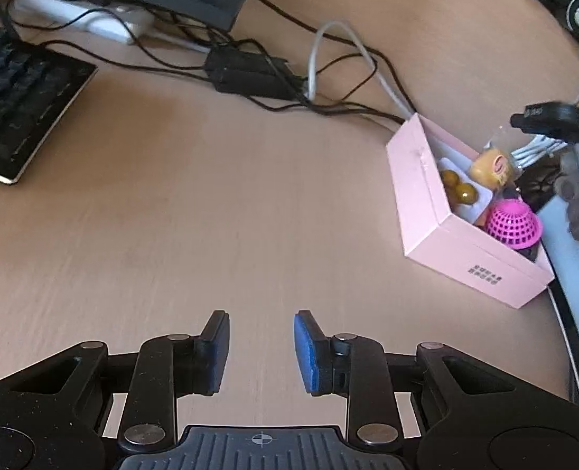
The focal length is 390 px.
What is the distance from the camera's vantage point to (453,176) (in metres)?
0.41

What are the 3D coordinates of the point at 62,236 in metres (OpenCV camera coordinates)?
(-0.146, 0.002, 0.226)

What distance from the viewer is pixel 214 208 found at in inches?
11.99

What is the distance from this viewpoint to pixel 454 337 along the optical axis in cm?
34.7

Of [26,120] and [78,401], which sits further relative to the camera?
[26,120]

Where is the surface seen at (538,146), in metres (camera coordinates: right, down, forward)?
(0.392, -0.134, 0.518)

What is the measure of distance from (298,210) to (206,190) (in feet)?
0.28

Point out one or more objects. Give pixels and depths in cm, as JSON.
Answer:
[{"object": "pink box", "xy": [423, 193], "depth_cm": 39.4}]

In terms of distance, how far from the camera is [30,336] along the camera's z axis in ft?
0.59

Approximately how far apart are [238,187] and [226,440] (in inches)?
11.21

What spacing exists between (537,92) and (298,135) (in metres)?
0.39

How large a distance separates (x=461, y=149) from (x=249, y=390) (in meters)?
0.43

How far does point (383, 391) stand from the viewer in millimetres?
74

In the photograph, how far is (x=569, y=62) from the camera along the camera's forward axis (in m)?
0.44

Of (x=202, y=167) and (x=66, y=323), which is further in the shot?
(x=202, y=167)

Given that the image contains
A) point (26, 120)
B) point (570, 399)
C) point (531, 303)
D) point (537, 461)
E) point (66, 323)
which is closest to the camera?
point (537, 461)

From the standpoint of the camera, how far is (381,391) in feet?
0.24

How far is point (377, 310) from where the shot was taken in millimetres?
321
